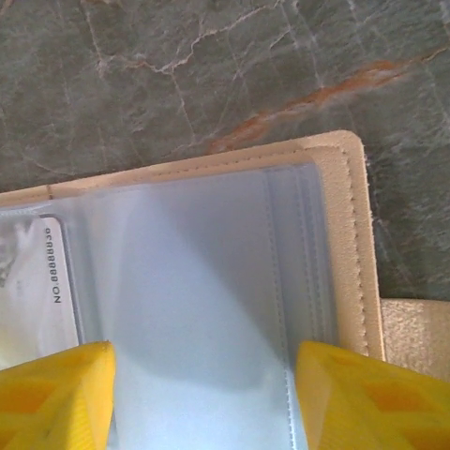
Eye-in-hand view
Prompt: If the robot grabbed at the view's centre and missed the whitish card at <15, 292>, on which side of the whitish card at <15, 292> did that attempt land, right or left?
Response: right

Prompt: If you faced the camera, which of your ears, right or left, would be nearer to the card holder at <343, 234>?
Response: left

